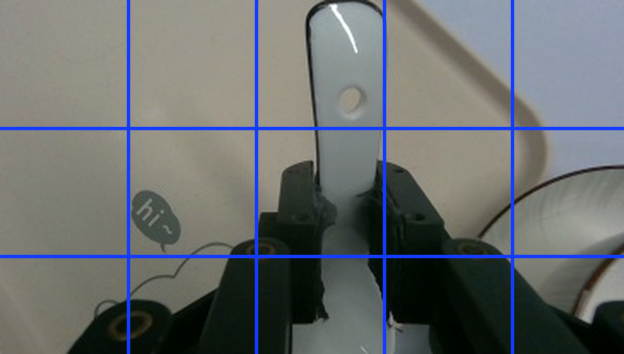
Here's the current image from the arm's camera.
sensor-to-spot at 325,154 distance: 4 inches
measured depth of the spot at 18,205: 7 inches
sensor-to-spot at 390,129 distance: 8 inches
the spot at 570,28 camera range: 9 inches
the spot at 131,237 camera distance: 7 inches
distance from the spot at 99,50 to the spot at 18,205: 4 inches
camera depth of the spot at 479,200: 7 inches
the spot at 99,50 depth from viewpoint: 8 inches
